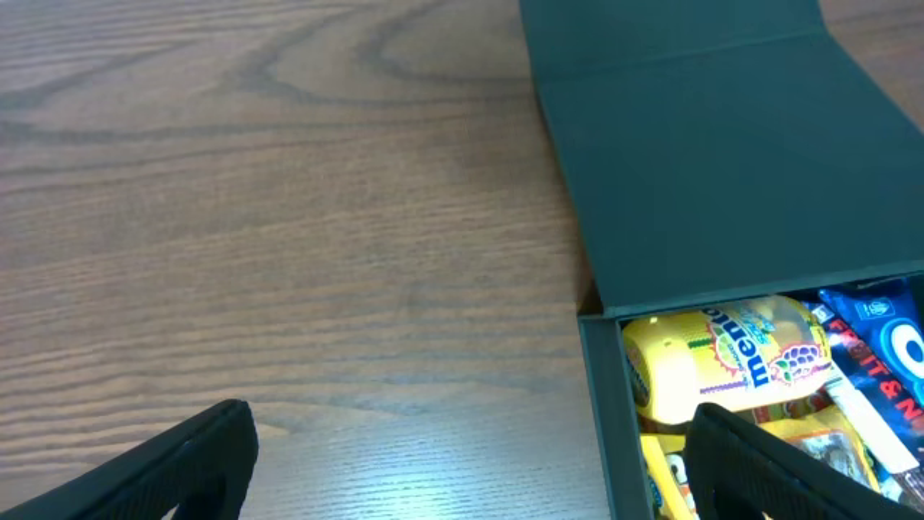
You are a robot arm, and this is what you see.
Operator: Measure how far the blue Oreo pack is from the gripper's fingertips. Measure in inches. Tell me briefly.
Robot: Looks like 10.9 in.
